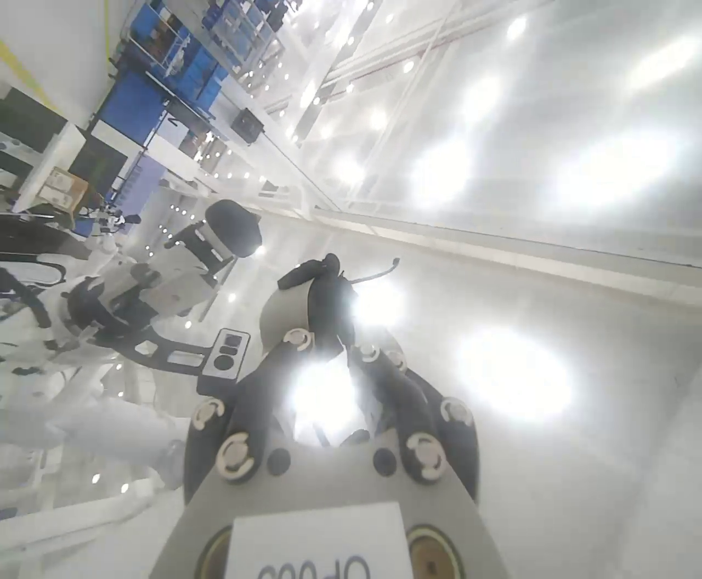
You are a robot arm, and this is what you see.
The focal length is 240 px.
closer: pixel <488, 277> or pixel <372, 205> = pixel <488, 277>
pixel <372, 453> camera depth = 0.2 ft
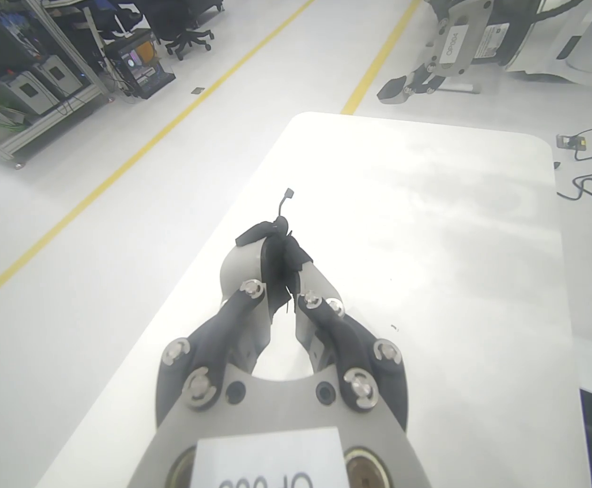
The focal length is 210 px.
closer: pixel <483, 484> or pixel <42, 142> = pixel <483, 484>
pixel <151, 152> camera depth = 5.8 ft
